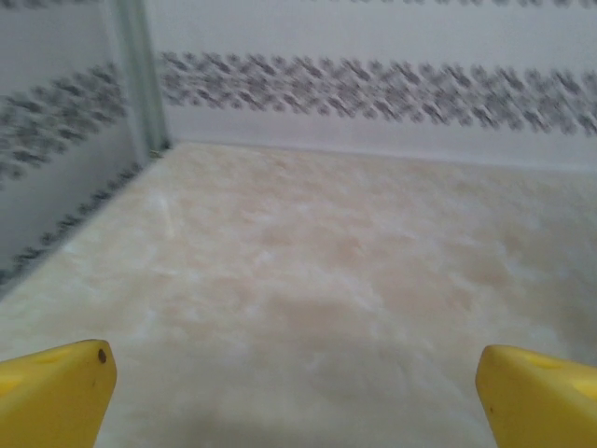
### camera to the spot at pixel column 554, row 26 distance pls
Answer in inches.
Roughly 15.3 inches from the viewpoint.

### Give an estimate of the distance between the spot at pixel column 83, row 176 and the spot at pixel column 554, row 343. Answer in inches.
Close to 18.6 inches.

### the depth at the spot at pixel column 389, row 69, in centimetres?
Roughly 44.0 centimetres from the viewpoint.

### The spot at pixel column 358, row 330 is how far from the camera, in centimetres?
24.1 centimetres.

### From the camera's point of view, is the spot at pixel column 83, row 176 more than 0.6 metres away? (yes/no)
No

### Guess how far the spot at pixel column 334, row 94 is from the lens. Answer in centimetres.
Maybe 46.8 centimetres.

